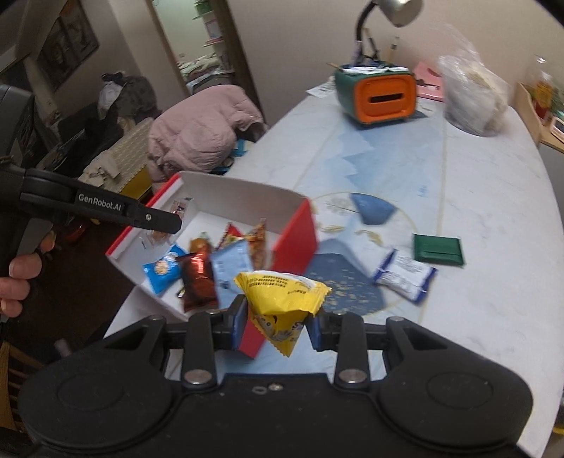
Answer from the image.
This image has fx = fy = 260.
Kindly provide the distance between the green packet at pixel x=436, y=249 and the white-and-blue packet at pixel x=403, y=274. The distance is about 3.1 inches.
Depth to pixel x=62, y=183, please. Close to 4.5 inches.
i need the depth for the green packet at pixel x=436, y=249 It's about 13.9 inches away.
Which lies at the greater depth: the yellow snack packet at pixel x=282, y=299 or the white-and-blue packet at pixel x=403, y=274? The white-and-blue packet, I'd say.
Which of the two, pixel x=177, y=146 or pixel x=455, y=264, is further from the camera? Looks like pixel x=177, y=146.
